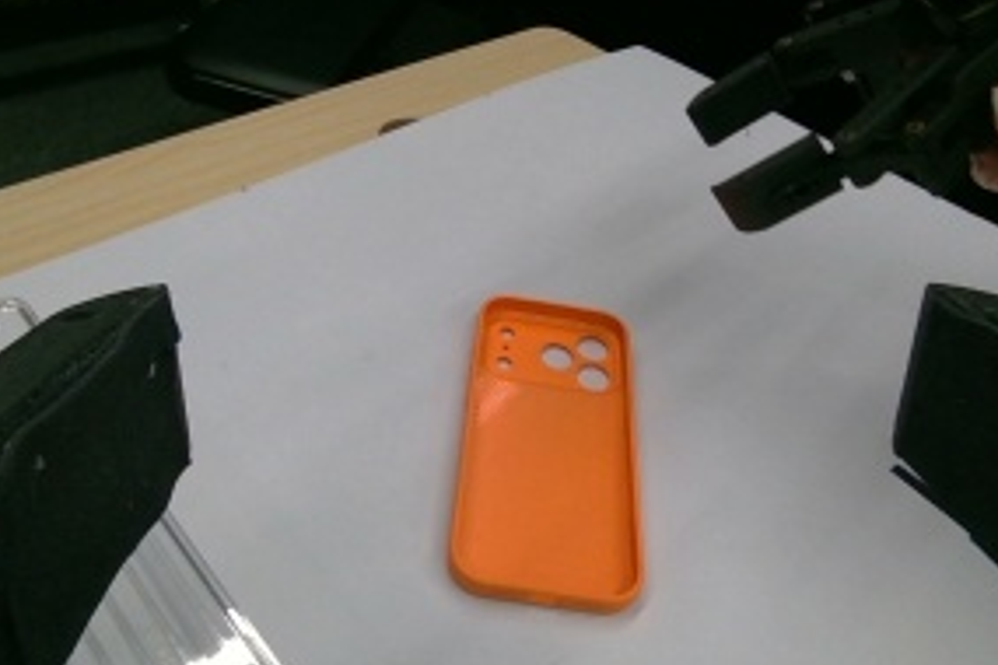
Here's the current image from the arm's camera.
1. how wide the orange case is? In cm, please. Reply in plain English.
Maybe 7.6 centimeters.
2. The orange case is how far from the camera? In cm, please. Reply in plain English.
Maybe 30.6 centimeters.
